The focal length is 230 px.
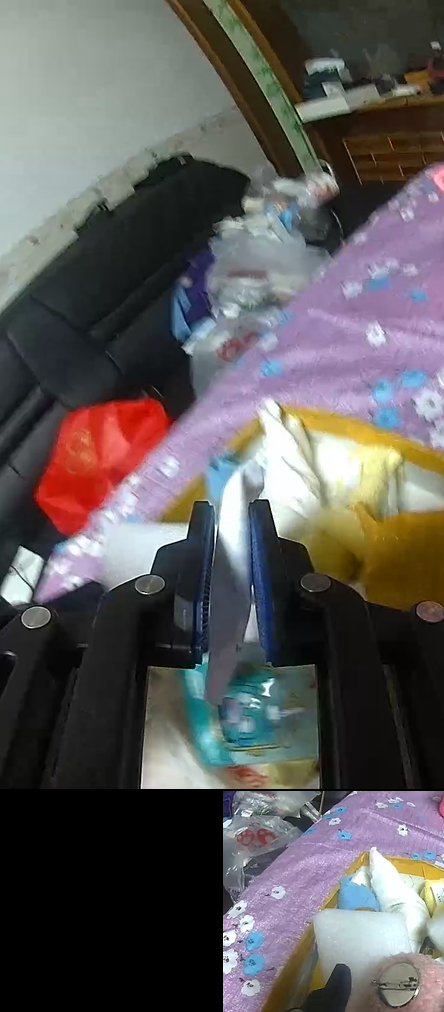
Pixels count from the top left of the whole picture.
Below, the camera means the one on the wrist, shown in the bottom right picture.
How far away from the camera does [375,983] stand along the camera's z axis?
11.2cm

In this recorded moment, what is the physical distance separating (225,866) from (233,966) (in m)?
0.553

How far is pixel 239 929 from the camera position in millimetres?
221

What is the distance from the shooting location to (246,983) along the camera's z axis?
18.8 cm

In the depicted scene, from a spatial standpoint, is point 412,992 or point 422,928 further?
point 422,928

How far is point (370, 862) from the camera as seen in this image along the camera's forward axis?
0.250 m

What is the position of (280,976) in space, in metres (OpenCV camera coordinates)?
(-0.040, 0.052, 0.160)

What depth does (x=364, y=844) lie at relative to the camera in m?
0.313

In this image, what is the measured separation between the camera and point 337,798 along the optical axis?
40.11 inches

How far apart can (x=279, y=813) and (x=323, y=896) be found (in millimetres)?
736

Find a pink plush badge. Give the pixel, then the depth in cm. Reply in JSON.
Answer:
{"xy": [406, 998], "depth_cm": 9.6}

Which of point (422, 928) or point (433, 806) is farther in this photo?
point (433, 806)

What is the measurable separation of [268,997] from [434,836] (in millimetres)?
325

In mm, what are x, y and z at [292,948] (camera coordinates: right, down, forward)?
(-39, 42, 212)

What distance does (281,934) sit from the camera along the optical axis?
0.724 ft

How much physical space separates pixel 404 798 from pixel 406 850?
178 millimetres

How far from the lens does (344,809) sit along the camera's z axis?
37.0cm

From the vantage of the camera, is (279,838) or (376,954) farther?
(279,838)
